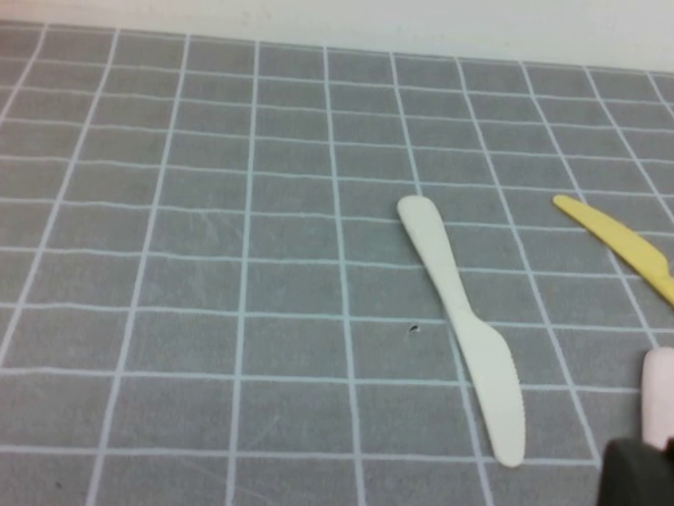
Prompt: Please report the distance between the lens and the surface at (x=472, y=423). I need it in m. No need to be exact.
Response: 0.34 meters

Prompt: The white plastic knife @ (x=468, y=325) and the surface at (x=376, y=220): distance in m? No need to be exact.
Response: 0.09 meters

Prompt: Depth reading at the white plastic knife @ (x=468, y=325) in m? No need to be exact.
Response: 0.38 meters

